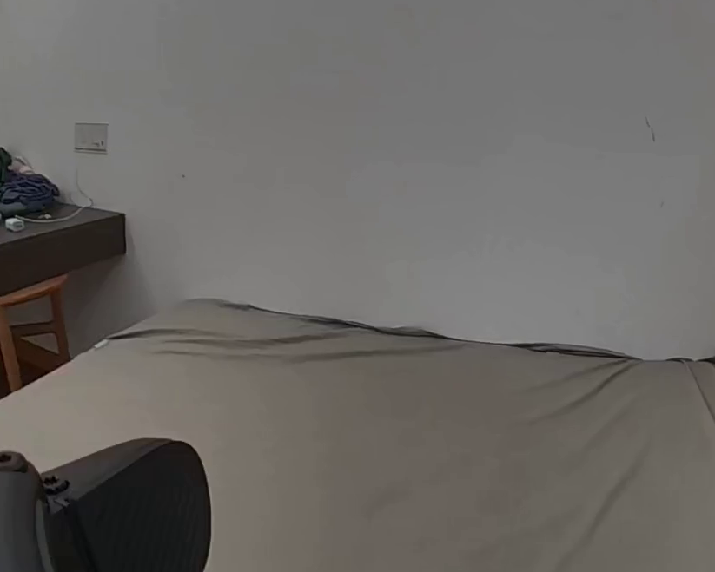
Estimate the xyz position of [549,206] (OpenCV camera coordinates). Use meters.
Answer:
(0.510, -0.210, 1.237)

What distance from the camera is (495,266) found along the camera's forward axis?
132.7cm

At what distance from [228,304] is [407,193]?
2.202ft

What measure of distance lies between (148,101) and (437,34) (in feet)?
3.183

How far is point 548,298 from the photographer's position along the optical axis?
1310mm

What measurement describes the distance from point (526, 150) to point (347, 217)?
53.6 centimetres

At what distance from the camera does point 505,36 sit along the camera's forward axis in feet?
3.747

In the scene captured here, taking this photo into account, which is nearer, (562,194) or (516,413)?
(516,413)

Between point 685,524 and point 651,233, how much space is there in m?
0.832

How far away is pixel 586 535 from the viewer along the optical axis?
25.48 inches

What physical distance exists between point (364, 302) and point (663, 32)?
1.152 m

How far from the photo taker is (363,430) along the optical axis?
0.966 metres

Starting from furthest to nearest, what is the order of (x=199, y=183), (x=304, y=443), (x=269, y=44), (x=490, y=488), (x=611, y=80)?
(x=199, y=183)
(x=269, y=44)
(x=611, y=80)
(x=304, y=443)
(x=490, y=488)

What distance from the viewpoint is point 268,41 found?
1332 mm

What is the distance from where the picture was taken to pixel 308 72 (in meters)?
1.324

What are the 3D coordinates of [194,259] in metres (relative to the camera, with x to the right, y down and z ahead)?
(-0.542, -0.072, 1.601)

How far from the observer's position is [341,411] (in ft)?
3.360

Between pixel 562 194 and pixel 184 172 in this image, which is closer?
pixel 562 194

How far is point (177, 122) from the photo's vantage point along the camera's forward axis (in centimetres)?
148.8

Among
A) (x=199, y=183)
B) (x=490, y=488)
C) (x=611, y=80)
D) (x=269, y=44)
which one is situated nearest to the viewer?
(x=490, y=488)

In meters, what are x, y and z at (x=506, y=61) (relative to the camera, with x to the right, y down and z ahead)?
(0.373, -0.592, 1.161)

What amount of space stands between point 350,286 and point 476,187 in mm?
469

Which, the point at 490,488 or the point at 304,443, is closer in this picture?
the point at 490,488
